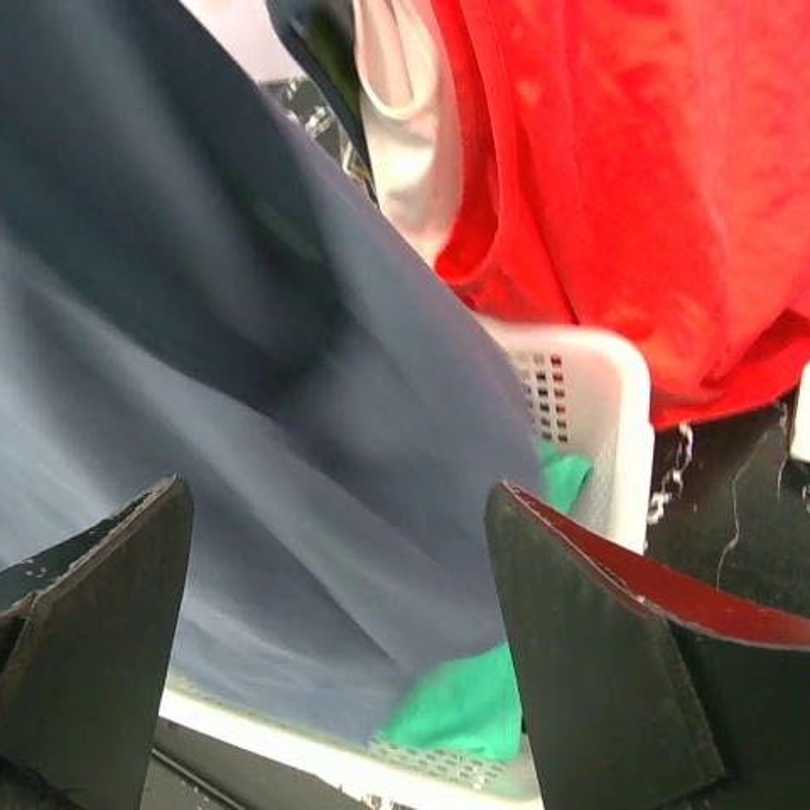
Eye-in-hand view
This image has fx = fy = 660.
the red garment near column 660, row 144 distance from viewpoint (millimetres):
296
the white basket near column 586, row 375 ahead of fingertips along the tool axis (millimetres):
188
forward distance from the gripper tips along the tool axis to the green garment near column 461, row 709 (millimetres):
17
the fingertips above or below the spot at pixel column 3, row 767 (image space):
above
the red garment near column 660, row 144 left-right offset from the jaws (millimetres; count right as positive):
148
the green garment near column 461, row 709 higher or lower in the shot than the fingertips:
lower
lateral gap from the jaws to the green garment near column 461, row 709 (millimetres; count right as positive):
63
